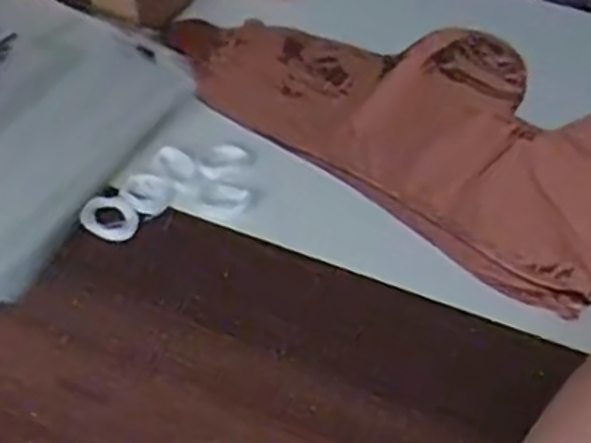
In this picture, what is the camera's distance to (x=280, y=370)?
493 mm

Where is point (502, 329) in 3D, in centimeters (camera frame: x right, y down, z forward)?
(12.6, 6.6, 50.0)

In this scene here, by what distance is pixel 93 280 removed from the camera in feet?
1.763

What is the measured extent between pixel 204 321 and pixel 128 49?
22.1cm

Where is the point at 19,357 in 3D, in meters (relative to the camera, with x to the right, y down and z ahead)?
(-0.156, 0.078, 0.501)

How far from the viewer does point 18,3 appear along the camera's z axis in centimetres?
65.6

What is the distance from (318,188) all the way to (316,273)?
0.222 feet

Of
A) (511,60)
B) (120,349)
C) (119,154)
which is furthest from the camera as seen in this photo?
(511,60)

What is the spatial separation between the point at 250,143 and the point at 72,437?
23.4 centimetres

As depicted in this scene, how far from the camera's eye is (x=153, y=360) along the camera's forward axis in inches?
19.80

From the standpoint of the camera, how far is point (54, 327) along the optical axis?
516 millimetres

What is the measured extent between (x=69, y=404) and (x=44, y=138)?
7.46 inches

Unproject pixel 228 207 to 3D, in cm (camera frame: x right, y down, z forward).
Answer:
(-4.4, -0.9, 56.6)

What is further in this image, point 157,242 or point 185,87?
point 185,87

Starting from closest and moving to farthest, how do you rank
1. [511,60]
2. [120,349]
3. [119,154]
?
[120,349], [119,154], [511,60]

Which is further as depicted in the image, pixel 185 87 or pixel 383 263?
pixel 185 87

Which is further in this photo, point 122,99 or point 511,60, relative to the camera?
point 511,60

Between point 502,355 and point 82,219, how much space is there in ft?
0.920

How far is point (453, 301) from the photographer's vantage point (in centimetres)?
51.3

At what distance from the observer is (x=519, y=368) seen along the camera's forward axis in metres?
0.479

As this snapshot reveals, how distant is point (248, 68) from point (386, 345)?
270 millimetres

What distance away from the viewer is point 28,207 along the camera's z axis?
1.827 feet

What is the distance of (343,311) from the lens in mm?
516
